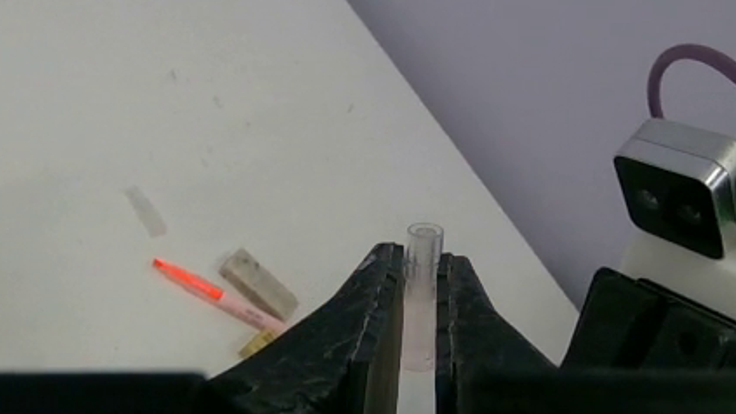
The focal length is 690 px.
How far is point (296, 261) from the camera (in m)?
0.488
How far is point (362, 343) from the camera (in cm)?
9.1
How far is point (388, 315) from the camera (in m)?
0.103
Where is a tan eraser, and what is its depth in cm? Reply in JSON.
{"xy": [247, 277], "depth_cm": 43.6}
